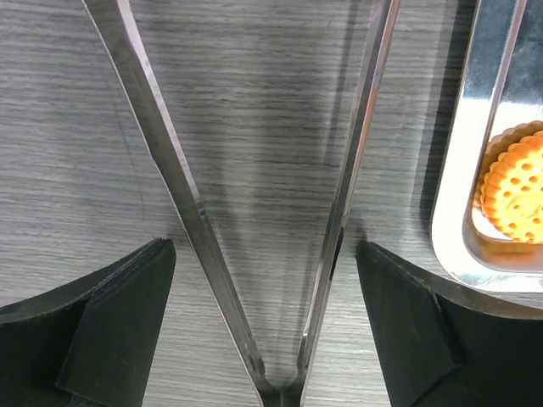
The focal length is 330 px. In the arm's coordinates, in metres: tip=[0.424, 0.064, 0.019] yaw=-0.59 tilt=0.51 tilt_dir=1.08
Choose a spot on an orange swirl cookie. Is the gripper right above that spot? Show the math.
Orange swirl cookie: at (512, 190)
Going straight down, the gripper lands at: (265, 242)
Error right in the image ≈ 0.094 m
Error up in the image ≈ 0.032 m
Image right, in the arm's axes = (cos(yaw), sin(yaw)) = (cos(-0.59), sin(-0.59)) = (0.831, -0.556)
Image up, in the arm's axes = (-sin(yaw), cos(yaw)) = (0.556, 0.831)
Move = error right · image right + error up · image up = 0.094 · (0.831, -0.556) + 0.032 · (0.556, 0.831) = (0.096, -0.026) m
Target = tip + move = (0.424, 0.064) + (0.096, -0.026) = (0.520, 0.038) m
Distance to move = √(0.096² + (-0.026)²) = 0.099 m
Lined up (within 0.02 m)? 0.099 ≥ 0.02, so no
